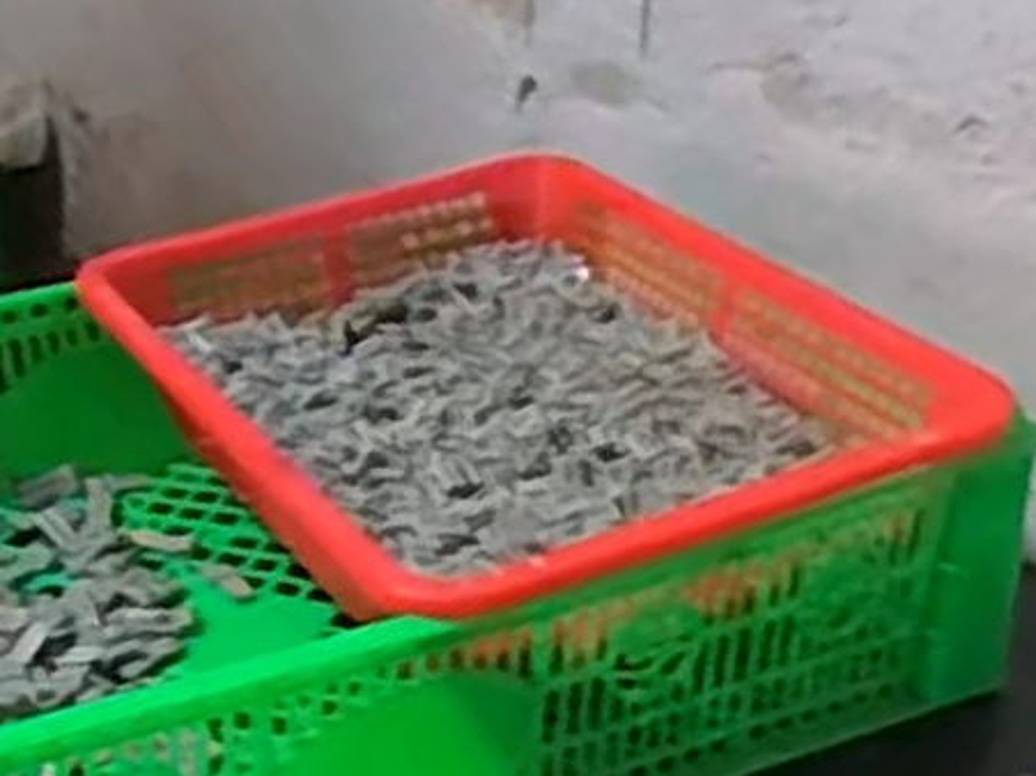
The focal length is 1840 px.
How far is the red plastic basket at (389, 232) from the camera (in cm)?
67.2
